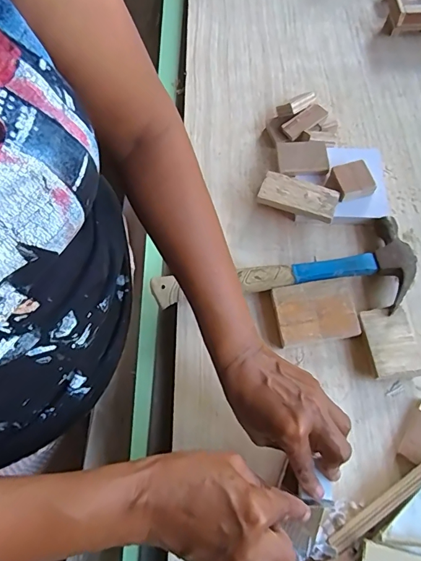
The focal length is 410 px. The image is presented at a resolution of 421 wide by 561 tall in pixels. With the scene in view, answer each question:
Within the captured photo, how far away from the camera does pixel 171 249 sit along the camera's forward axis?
0.346 m

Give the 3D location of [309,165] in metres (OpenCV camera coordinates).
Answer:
(0.120, -0.142, 0.468)

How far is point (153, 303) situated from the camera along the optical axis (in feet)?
1.532

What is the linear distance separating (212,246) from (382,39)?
0.503m

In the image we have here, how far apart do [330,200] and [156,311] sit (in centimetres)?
23.3

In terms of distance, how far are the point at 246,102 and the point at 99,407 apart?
42.8 cm

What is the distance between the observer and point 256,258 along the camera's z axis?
47.2 centimetres

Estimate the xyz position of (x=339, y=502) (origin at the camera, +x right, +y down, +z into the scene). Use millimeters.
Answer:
(116, 189, 391)

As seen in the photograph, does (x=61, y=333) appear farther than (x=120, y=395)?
No

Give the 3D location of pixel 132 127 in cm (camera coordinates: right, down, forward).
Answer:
(-5.6, -11.4, 29.0)

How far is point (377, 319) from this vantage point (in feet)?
1.391

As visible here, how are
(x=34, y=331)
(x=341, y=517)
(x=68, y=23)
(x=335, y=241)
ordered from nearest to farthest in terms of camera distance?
(x=68, y=23)
(x=34, y=331)
(x=341, y=517)
(x=335, y=241)

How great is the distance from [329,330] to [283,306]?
52mm

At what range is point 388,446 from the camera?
0.402 meters

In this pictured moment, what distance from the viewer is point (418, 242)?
0.463m

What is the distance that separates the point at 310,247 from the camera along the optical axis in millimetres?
475

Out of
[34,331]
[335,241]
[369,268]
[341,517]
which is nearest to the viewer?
[34,331]

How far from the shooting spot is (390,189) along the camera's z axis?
1.603 ft

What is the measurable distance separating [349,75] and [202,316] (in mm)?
446

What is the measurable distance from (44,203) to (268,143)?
1.308ft

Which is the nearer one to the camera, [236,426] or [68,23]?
[68,23]

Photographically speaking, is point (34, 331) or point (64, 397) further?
point (64, 397)

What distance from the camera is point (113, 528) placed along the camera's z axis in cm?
28.8
